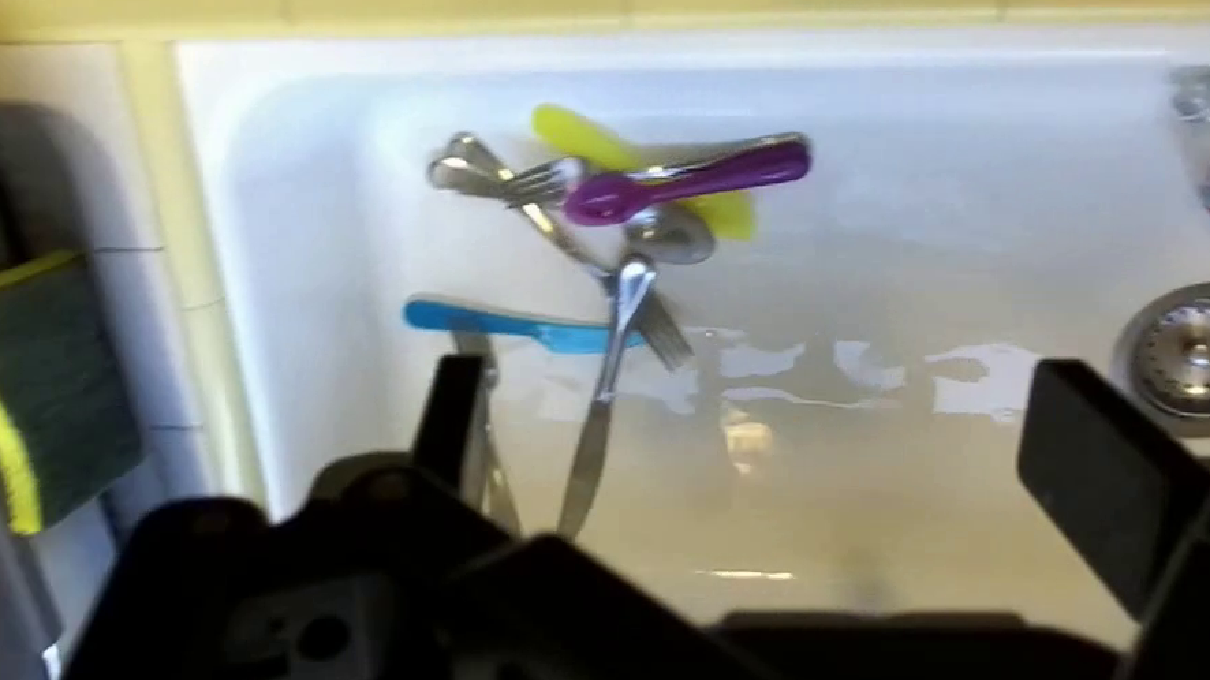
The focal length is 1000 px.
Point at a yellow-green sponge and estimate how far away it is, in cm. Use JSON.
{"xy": [43, 389], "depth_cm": 46.9}
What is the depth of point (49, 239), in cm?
52.3
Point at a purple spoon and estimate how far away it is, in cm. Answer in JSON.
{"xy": [691, 182], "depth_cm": 62.9}
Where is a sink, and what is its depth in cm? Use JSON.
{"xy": [907, 241], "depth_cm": 63.7}
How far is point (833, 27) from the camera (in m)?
0.42
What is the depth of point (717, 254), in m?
0.66
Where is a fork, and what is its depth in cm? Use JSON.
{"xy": [664, 331], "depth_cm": 68.7}
